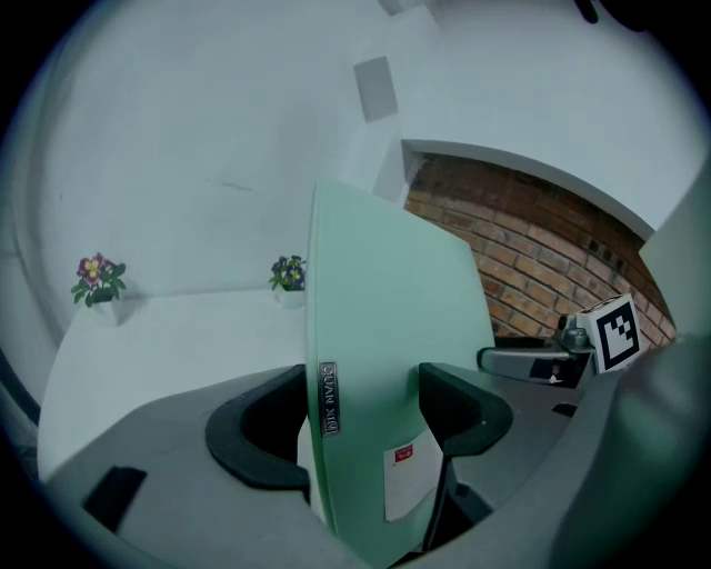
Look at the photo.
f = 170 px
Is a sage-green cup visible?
No.
Along the optical axis, what's the offset from the folder seen at 383,368 to point 244,238 in inches? If something is missing from the image, reply "skip".
Approximately 13.0 inches.
How far is point 433,296 from where the picture was taken in inches?
Approximately 5.1 inches.
